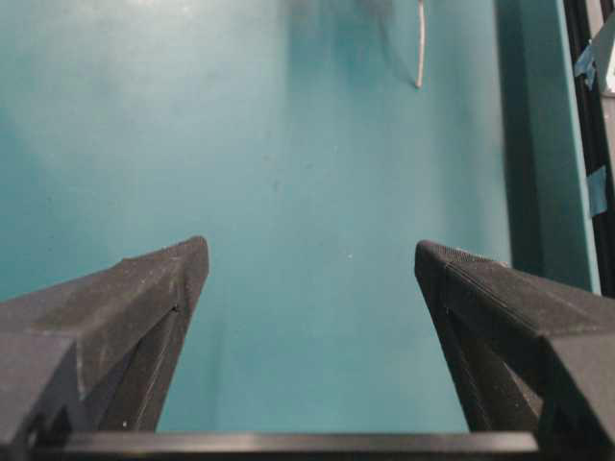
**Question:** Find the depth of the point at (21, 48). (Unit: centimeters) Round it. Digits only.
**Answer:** 29

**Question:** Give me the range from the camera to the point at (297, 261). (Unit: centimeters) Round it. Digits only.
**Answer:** 25

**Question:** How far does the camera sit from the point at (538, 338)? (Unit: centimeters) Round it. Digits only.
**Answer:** 10

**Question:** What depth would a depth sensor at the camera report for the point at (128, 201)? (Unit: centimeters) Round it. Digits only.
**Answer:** 26

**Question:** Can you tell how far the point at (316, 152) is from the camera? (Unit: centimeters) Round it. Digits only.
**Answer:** 27

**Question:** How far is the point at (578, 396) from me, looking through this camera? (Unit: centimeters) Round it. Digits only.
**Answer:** 9

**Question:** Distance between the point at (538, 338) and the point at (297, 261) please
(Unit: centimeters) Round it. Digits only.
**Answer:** 16

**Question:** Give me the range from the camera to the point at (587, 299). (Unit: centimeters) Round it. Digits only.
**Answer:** 11

